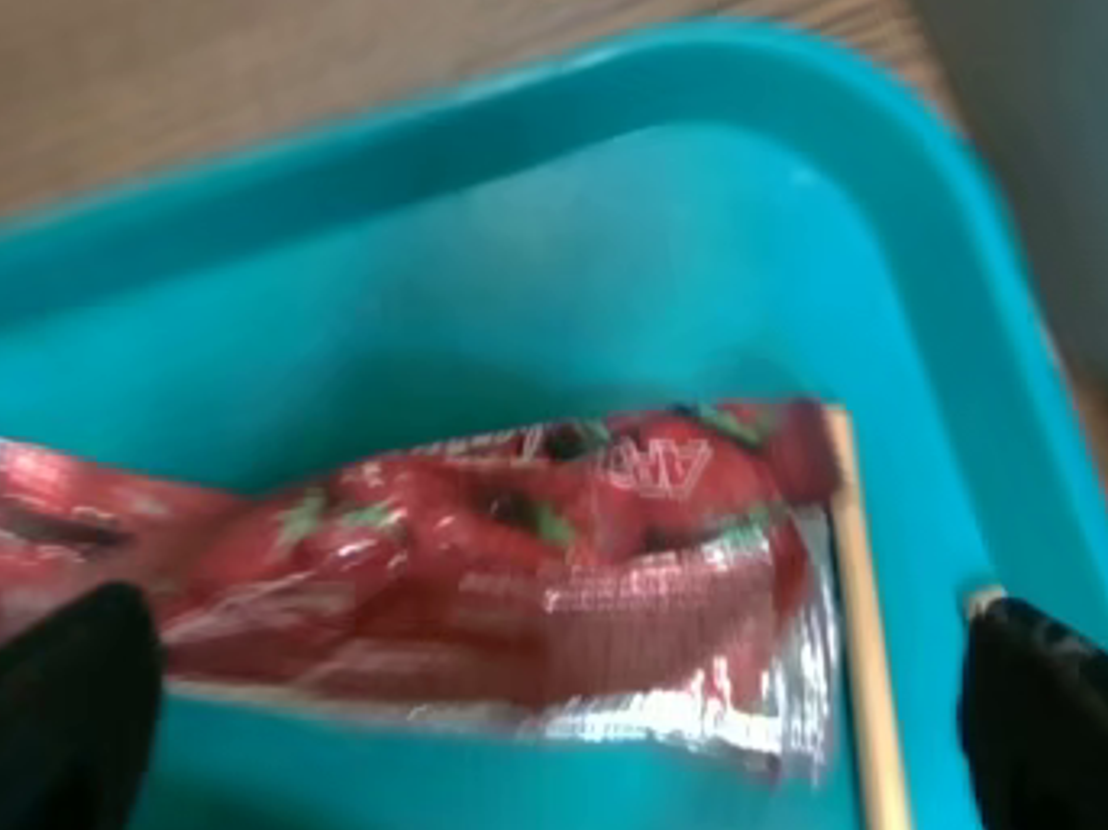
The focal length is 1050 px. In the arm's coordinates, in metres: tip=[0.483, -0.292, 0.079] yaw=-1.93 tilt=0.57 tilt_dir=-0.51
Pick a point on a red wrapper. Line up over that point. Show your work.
Red wrapper: pixel (550, 579)
Spot straight below the gripper: (523, 549)
Gap right in the image ≈ 0.004 m
Gap up in the image ≈ -0.004 m
Image right, in the arm's axes = (cos(yaw), sin(yaw)) = (cos(-1.93), sin(-1.93)) = (-0.352, -0.936)
Image up, in the arm's axes = (-sin(yaw), cos(yaw)) = (0.936, -0.352)
Move = gap right * image right + gap up * image up = 0.004 * (-0.352, -0.936) + (-0.004) * (0.936, -0.352) = (-0.005, -0.002) m
New position = tip + move = (0.483, -0.292) + (-0.005, -0.002) = (0.478, -0.294) m
Distance to move = sqrt((-0.005)^2 + (-0.002)^2) = 0.005 m
Lined up to begin with (within 0.02 m)? 0.005 < 0.02, so yes
